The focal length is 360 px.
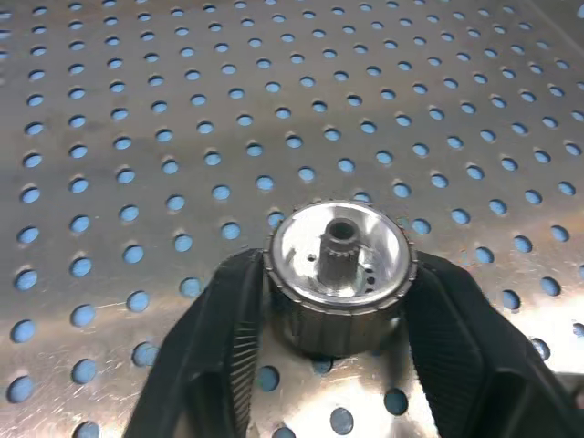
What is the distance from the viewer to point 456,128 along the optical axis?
15.3 centimetres

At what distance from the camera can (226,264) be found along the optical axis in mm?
88

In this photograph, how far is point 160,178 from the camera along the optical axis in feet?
0.443

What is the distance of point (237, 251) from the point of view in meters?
0.122

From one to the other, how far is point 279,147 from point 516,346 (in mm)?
106

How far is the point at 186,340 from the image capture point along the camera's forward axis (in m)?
0.063

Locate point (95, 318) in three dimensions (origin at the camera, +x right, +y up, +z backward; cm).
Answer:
(-5.9, -3.1, -10.9)

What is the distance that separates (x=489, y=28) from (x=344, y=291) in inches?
7.30

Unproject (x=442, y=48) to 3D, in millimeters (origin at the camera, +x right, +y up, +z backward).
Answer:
(78, 86, -180)

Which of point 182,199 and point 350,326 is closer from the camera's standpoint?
point 350,326

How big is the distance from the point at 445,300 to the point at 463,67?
0.147m

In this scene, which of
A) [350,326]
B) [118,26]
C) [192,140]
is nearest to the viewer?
[350,326]

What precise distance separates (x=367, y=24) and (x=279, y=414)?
184 mm

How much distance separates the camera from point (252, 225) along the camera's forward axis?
127mm

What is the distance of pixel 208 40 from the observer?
0.176m

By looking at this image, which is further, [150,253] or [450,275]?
[150,253]

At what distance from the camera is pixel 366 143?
14.7 cm
